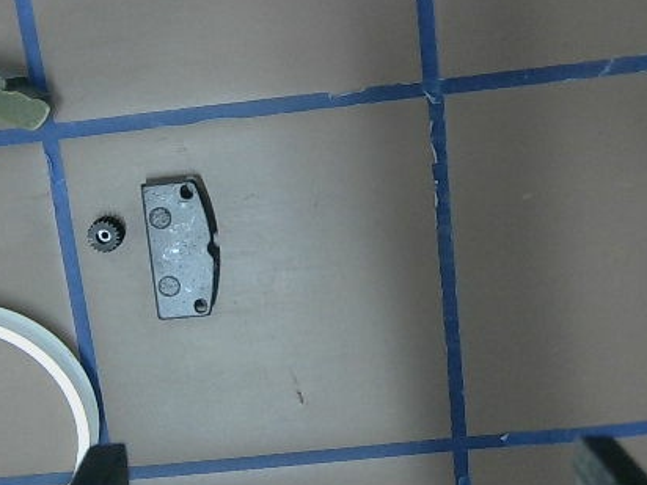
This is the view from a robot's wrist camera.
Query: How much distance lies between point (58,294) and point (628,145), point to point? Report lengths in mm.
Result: 373
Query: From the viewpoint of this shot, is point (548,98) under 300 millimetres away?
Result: No
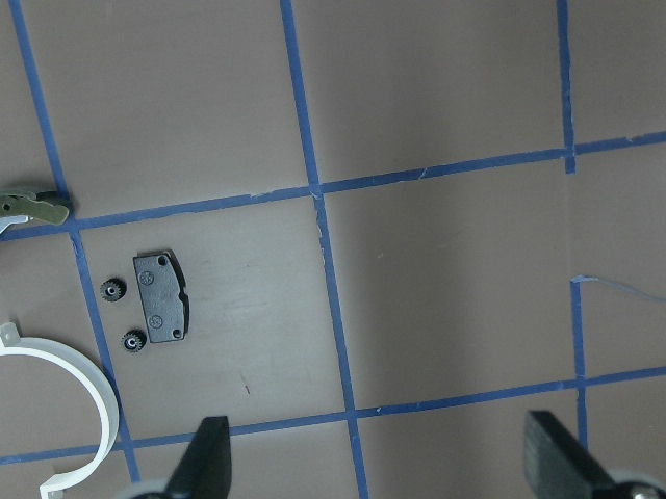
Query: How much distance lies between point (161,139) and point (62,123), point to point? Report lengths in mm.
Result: 93
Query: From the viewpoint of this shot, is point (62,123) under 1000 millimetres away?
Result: Yes
